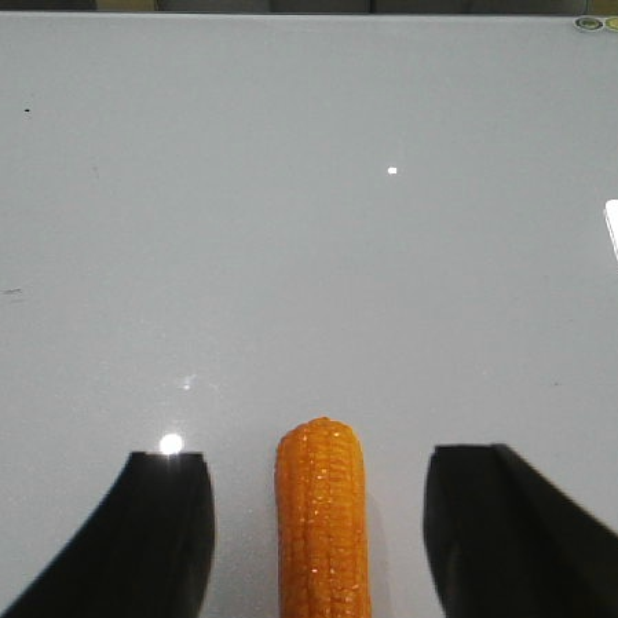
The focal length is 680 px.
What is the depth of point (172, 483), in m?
0.101
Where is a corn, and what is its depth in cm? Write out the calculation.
Pixel: (318, 468)
Opposite edges: (280, 541), (367, 538)
Apparent size = sqrt((367 - 280)**2 + (541 - 538)**2) = 87 px
True size ~ 3.9 cm
Distance = focal length * true size / apparent size = 680 * 3.9 / 87 = 30.5 cm
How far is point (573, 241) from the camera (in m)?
0.480
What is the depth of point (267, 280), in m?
0.460
